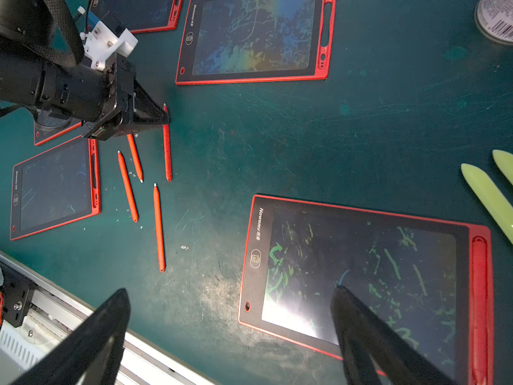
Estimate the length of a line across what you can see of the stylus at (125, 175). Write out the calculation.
True size ≈ 11.7 cm
Edge pixels: (119, 150), (136, 222)
Size in pixels = √((136 - 119)² + (222 - 150)²) = 74 px
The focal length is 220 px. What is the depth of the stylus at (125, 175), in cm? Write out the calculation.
Depth = focal length × true size / size in pixels = 220 × 11.7 / 74 = 34.8 cm
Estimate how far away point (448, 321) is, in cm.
20.2
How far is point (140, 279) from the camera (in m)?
0.315
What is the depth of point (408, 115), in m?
0.237
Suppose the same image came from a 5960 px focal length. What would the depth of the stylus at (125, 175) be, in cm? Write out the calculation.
Depth = focal length × true size / size in pixels = 5960 × 11.7 / 74 = 942.3 cm
